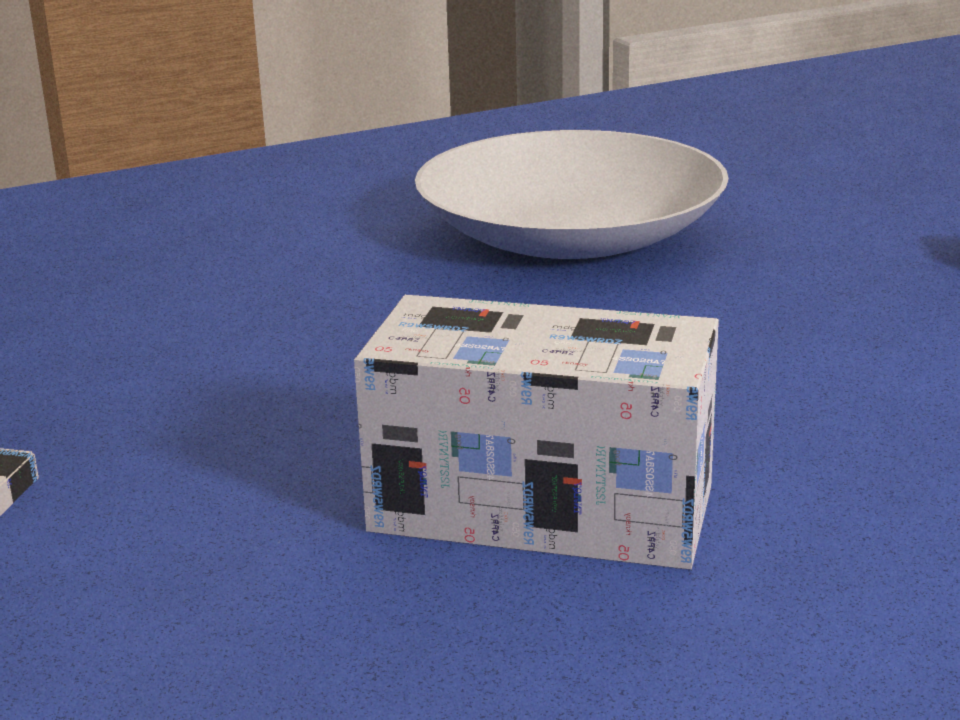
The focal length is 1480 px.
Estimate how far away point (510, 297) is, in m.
0.798
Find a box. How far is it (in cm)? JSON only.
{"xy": [539, 428], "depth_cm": 54.6}
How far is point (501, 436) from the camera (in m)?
0.552
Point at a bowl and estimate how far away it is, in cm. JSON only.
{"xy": [571, 191], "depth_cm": 93.2}
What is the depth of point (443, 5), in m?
3.594
